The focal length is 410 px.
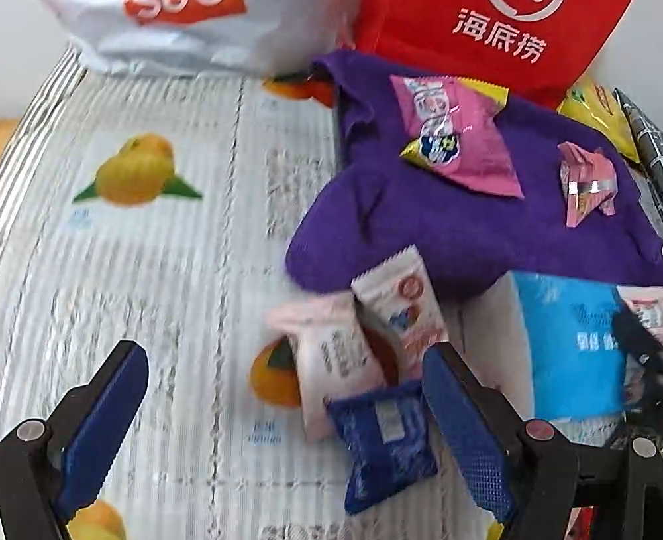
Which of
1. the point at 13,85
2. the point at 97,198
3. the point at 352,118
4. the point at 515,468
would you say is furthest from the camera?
the point at 13,85

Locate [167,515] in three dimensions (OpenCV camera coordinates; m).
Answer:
(-0.075, 0.121, 0.159)

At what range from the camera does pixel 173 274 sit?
221mm

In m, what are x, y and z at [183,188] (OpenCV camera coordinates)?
(-0.096, -0.052, 0.249)

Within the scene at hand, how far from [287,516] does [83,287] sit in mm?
166

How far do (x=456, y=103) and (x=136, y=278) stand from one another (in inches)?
9.70

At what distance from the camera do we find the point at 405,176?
0.297 meters

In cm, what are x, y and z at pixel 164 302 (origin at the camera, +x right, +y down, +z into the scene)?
(-9.2, 1.9, 21.2)

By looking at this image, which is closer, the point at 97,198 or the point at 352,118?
the point at 97,198

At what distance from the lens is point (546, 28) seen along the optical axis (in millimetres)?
289

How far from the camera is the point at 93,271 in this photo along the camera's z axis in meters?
0.206

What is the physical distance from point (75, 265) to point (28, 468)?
0.183 meters

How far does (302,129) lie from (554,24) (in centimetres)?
25.9

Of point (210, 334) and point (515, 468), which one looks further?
point (210, 334)

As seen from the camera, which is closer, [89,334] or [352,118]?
[89,334]

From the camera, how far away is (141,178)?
24.4 centimetres

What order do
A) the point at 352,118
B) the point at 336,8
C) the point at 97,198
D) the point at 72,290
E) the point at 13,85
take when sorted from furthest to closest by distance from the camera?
the point at 13,85 → the point at 336,8 → the point at 352,118 → the point at 97,198 → the point at 72,290

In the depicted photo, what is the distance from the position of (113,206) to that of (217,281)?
86 mm

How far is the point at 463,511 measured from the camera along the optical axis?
195mm

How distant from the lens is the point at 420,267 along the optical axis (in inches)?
8.12

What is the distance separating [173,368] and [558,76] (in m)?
0.420

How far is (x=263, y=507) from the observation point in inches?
6.85

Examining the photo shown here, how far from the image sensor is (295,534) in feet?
0.560
